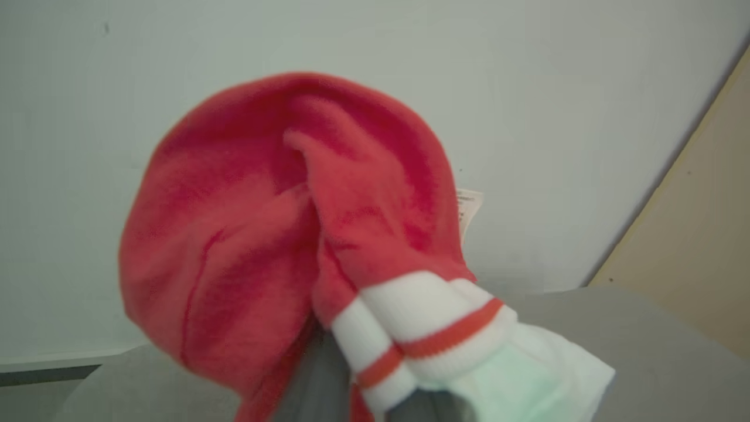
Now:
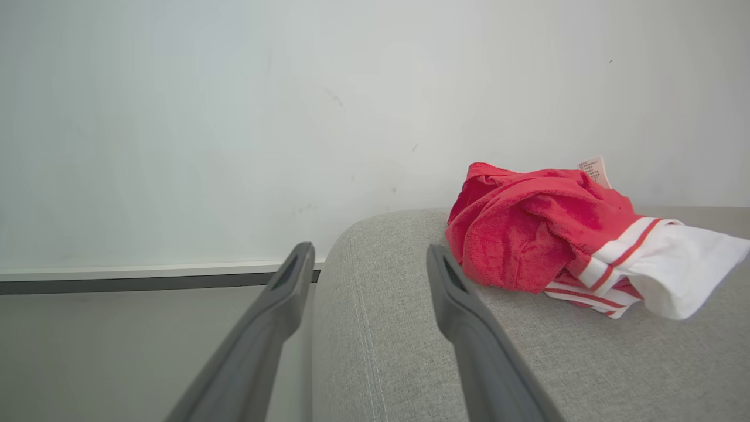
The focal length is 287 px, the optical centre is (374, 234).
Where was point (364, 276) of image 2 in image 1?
out of view
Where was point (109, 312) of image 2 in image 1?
out of view
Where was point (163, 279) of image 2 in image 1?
out of view
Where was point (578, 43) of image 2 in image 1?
[470, 127]
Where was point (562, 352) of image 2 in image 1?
out of view
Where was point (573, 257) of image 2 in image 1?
moved
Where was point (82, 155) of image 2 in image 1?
out of view
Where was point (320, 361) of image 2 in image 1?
out of view
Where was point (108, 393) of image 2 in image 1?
out of view
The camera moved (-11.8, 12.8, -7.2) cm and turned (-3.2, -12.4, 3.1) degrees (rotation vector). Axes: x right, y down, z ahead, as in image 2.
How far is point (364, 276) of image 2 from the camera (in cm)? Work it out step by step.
Same point in image 1: out of view, so can't triangulate
Estimated depth ≈ 28.2 cm
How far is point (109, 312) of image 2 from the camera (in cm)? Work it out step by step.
Same point in image 1: out of view, so can't triangulate
Estimated depth ≈ 58.4 cm
